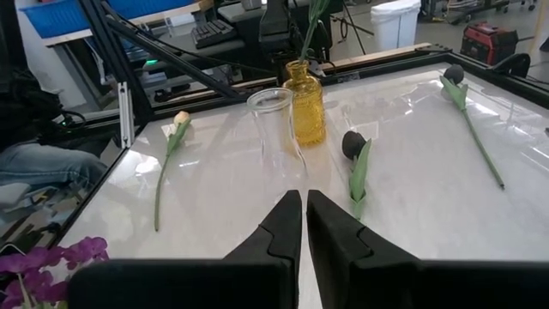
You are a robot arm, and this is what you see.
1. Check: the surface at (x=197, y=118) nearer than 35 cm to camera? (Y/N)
N
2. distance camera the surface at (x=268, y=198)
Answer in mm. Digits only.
371
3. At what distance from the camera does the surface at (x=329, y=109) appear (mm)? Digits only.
555
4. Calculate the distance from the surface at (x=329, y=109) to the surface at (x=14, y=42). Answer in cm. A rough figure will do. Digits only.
69
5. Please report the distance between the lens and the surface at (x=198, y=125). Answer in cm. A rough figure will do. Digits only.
61
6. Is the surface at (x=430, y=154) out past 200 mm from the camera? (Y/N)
Y
